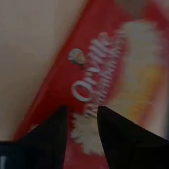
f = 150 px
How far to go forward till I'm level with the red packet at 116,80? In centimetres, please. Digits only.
2.1
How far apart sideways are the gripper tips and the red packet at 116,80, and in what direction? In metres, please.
right: 0.027
